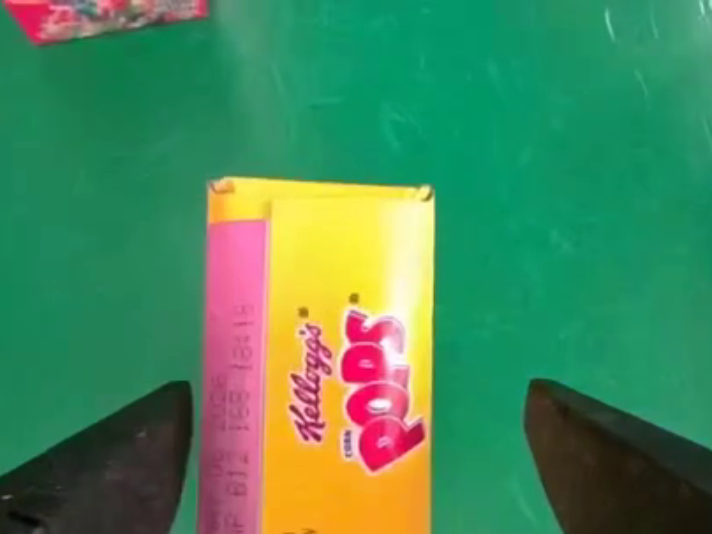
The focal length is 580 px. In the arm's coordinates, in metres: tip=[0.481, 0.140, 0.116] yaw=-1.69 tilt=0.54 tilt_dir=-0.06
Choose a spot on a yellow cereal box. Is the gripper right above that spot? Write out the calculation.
Yellow cereal box: pixel (316, 406)
Spot straight below the gripper: (375, 413)
Gap right in the picture ≈ -0.010 m
Gap up in the picture ≈ 0.001 m
Picture right, in the arm's axes = (cos(yaw), sin(yaw)) = (cos(-1.69), sin(-1.69)) = (-0.119, -0.993)
Picture up, in the arm's axes = (-sin(yaw), cos(yaw)) = (0.993, -0.119)
Move = gap right * picture right + gap up * picture up = -0.010 * (-0.119, -0.993) + 0.001 * (0.993, -0.119) = (0.002, 0.010) m
Target = tip + move = (0.481, 0.140) + (0.002, 0.010) = (0.483, 0.150) m
Distance to move = sqrt(0.002^2 + 0.010^2) = 0.010 m
Lined up (within 0.02 m)? 0.010 < 0.02, so yes
